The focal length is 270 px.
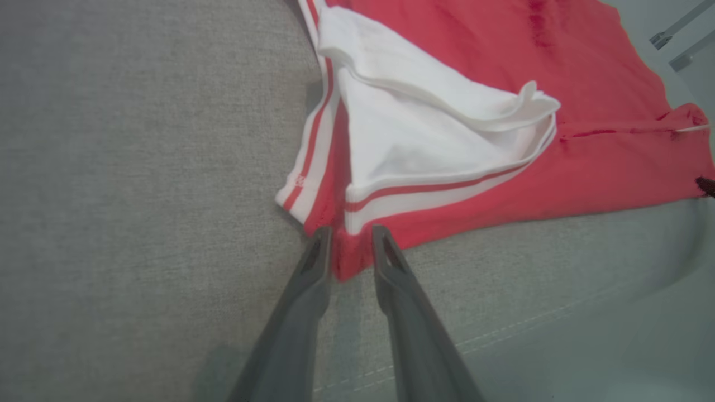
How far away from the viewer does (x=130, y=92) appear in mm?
110

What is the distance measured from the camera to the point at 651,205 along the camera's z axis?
0.700 feet

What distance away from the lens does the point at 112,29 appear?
11.5 centimetres

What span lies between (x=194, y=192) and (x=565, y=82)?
25.7cm

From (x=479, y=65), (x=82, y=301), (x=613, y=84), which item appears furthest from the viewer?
(x=613, y=84)

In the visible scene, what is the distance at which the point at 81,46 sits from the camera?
0.357 feet

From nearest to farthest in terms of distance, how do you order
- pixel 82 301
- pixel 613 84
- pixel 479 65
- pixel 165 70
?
pixel 82 301, pixel 165 70, pixel 479 65, pixel 613 84

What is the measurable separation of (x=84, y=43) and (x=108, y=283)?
4.07 inches

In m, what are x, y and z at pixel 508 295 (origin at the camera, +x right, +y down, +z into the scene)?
(0.085, 0.046, 0.154)

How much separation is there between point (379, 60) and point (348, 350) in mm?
124

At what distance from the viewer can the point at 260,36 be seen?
5.49 inches

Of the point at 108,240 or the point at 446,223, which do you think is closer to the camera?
the point at 108,240

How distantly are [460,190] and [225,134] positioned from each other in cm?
11.0

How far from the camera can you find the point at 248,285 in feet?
0.360

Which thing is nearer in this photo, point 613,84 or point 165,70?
point 165,70

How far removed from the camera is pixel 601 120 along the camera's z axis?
201 millimetres

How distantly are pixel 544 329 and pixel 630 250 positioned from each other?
105mm

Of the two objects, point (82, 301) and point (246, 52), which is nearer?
point (82, 301)

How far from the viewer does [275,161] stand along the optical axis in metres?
0.124

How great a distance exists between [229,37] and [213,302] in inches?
4.95

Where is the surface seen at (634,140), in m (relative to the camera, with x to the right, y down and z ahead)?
(0.218, -0.058, 0.206)

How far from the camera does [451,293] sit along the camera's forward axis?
0.139 metres

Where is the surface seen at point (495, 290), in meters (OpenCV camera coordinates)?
(0.076, 0.042, 0.151)
